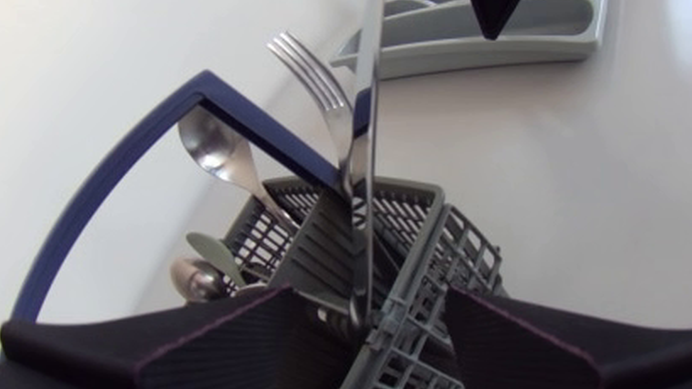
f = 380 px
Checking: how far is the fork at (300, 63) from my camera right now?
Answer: 17.7 centimetres
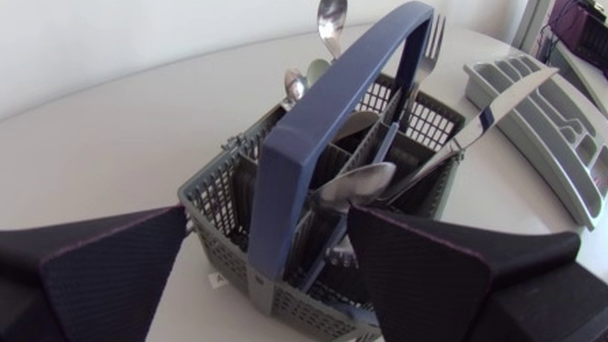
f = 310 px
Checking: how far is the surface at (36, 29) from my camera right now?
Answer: 29.6 centimetres
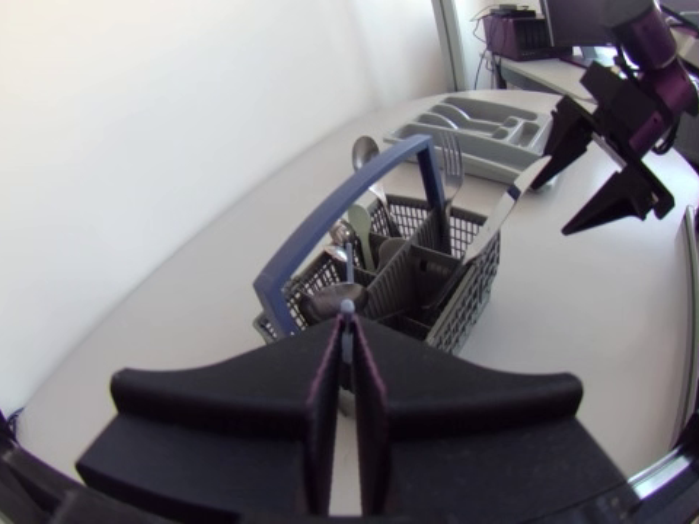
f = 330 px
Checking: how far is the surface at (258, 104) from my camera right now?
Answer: 70.7 centimetres
